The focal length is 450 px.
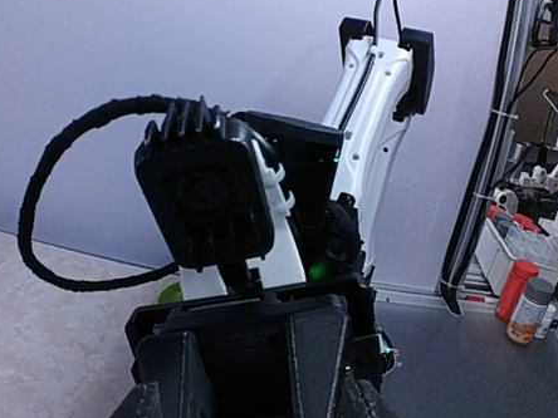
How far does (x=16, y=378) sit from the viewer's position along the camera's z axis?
1.414 feet

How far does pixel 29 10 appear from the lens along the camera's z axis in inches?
25.58

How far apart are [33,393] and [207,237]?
42.8cm

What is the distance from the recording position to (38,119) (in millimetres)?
724

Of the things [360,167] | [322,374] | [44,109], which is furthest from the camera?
[44,109]

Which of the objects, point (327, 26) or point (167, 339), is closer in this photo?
point (167, 339)

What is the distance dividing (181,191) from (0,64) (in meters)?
0.789

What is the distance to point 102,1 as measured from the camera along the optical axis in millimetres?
644

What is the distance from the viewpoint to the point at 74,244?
2.675 ft

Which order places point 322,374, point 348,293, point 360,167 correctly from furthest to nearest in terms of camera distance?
point 360,167, point 348,293, point 322,374

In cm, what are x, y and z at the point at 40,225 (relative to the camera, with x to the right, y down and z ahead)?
(-47.7, 3.8, 80.5)

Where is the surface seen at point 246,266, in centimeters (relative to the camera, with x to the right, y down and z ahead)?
(-1.2, 2.1, 16.2)

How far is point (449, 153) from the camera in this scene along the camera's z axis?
2.357 feet

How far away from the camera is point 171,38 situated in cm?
66.7

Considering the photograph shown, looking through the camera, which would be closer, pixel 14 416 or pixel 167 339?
pixel 167 339

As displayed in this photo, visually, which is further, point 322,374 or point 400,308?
point 400,308

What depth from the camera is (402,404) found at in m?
0.520

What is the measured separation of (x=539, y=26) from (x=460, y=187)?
0.350 m

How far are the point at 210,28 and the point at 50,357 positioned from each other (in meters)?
0.536

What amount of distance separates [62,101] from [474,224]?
30.20 inches

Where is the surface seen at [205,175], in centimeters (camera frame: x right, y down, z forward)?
(-2.1, -1.0, 12.6)

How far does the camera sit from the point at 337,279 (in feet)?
0.582

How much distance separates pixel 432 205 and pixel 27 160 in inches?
29.92
